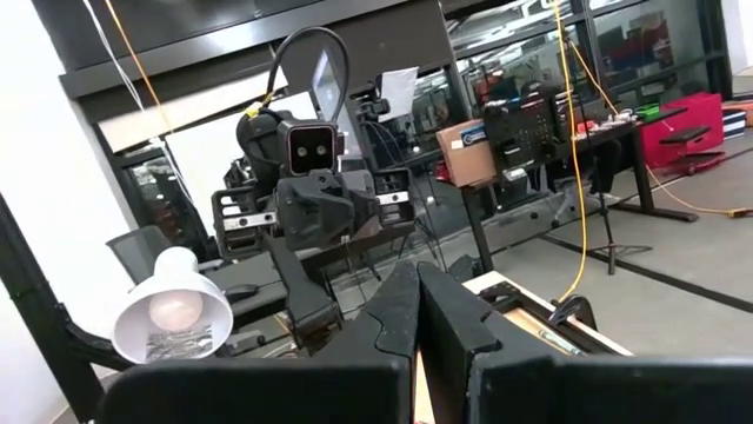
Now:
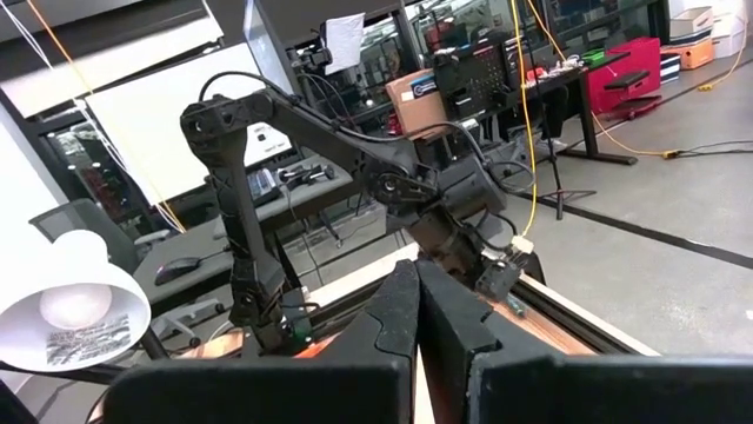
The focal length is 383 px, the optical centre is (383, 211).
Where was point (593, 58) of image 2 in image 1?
[648, 112]
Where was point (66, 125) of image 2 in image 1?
[145, 160]
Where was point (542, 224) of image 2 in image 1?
[593, 278]
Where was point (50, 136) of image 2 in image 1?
[130, 169]
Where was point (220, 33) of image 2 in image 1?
[285, 83]
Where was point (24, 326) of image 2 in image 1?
[135, 324]
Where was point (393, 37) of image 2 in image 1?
[442, 88]
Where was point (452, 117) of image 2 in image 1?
[500, 166]
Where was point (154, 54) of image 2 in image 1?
[228, 100]
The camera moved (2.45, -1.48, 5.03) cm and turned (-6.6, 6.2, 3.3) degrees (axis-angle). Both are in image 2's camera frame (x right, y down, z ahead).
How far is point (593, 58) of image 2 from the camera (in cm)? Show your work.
Match in image 1: (648, 112)
Lens distortion: small
With the camera's turn undone = (648, 112) rotated by (6.6, -6.2, -3.3) degrees = (592, 58)
Disparity in x = 592 − 593 = -1 px, too small to triangulate
Estimated depth ≈ 272.4 cm
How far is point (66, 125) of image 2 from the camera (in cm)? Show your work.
Match in image 1: (145, 160)
Lens distortion: small
With the camera's turn undone = (145, 160) rotated by (6.6, -6.2, -3.3) degrees = (73, 125)
Disparity in x = 73 − 66 = 7 px, too small to triangulate
Estimated depth ≈ 289.2 cm
